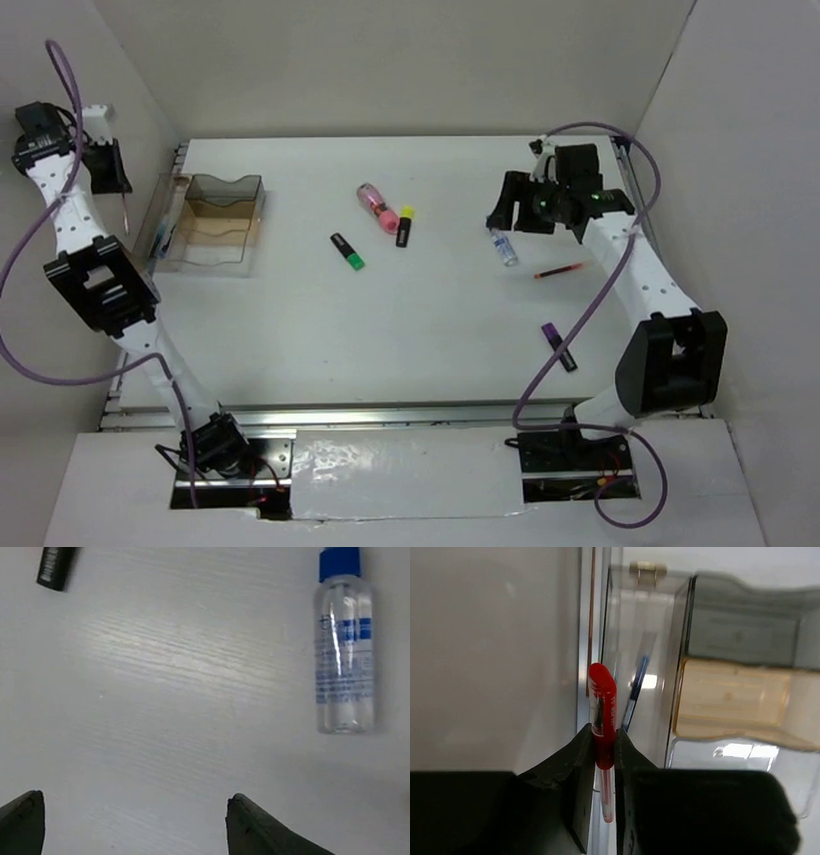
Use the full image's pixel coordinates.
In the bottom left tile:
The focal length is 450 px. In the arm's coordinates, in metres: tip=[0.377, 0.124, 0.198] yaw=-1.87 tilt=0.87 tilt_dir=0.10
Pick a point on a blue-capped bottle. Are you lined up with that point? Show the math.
Blue-capped bottle: at (344, 646)
Where the gripper would land if it went straight down: (254, 751)
Offset right in the picture ≈ 0.056 m
Offset up in the picture ≈ 0.065 m
Picture right, in the arm's axes = (cos(yaw), sin(yaw)) = (cos(-1.87), sin(-1.87)) = (-0.295, -0.956)
Picture up, in the arm's axes = (-sin(yaw), cos(yaw)) = (0.956, -0.295)
Move = offset right × picture right + offset up × picture up = 0.056 × (-0.295, -0.956) + 0.065 × (0.956, -0.295) = (0.046, -0.073) m
New position = tip + move = (0.377, 0.124) + (0.046, -0.073) = (0.423, 0.051) m
Distance to move = √(0.046² + (-0.073)²) = 0.086 m
Lined up (within 0.02 m)? 0.086 ≥ 0.02, so no
